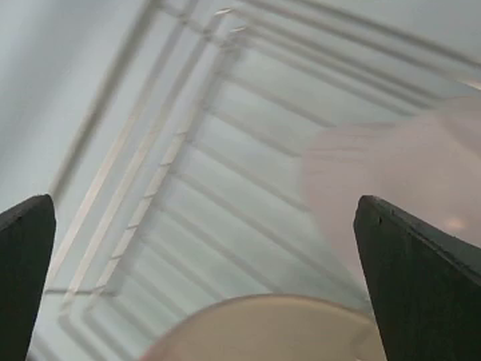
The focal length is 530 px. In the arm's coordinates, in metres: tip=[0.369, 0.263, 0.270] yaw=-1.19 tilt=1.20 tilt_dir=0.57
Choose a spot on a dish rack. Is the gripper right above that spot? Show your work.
Dish rack: at (183, 215)
Spot straight below the gripper: (368, 251)
Error right in the picture ≈ -0.150 m
Error up in the picture ≈ 0.034 m
Picture right, in the arm's axes = (cos(yaw), sin(yaw)) = (cos(-1.19), sin(-1.19)) = (0.372, -0.928)
Picture up, in the arm's axes = (-sin(yaw), cos(yaw)) = (0.928, 0.372)
Move = error right · picture right + error up · picture up = -0.150 · (0.372, -0.928) + 0.034 · (0.928, 0.372) = (-0.024, 0.152) m
New position = tip + move = (0.369, 0.263) + (-0.024, 0.152) = (0.345, 0.415) m
Distance to move = √((-0.024)² + 0.152²) = 0.154 m
Lined up (within 0.02 m)? 0.154 ≥ 0.02, so no
